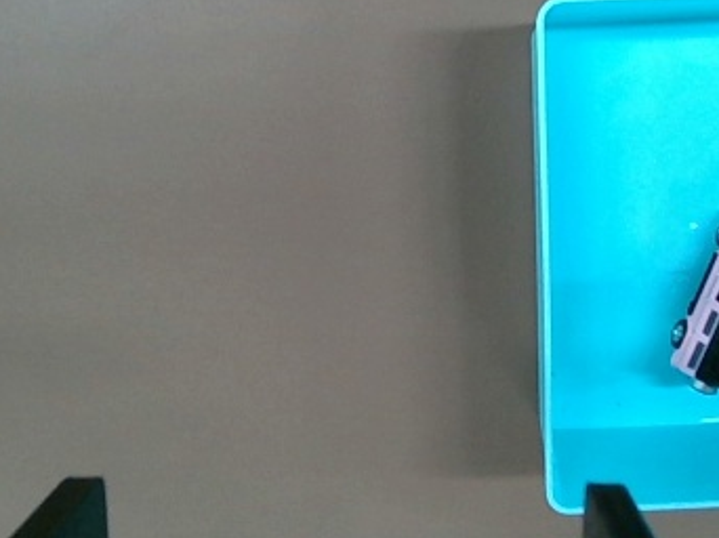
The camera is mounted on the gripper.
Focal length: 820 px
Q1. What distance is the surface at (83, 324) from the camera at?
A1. 0.615 meters

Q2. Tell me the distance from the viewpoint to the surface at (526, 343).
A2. 0.593 meters

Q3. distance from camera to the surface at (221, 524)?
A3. 0.645 meters

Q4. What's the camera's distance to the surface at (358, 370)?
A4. 0.607 meters

